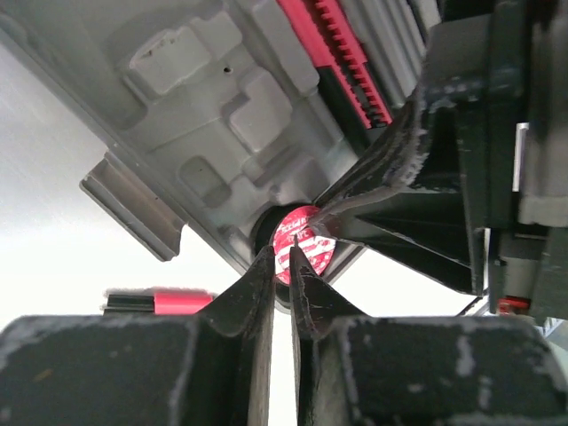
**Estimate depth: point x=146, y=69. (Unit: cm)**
12.2

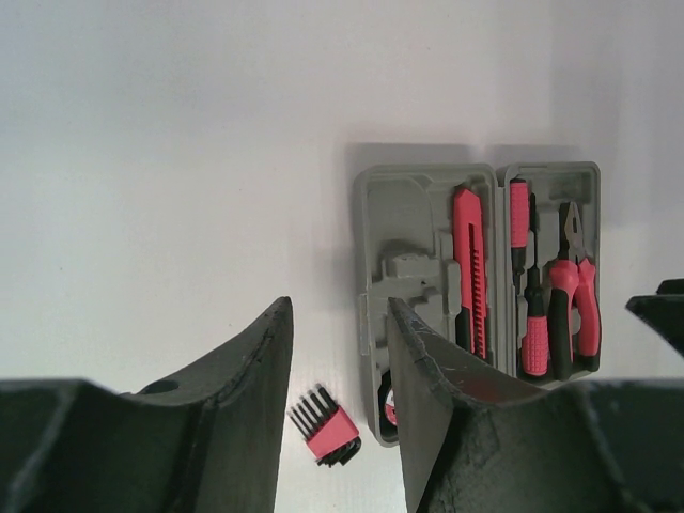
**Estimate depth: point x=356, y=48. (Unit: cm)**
28.9

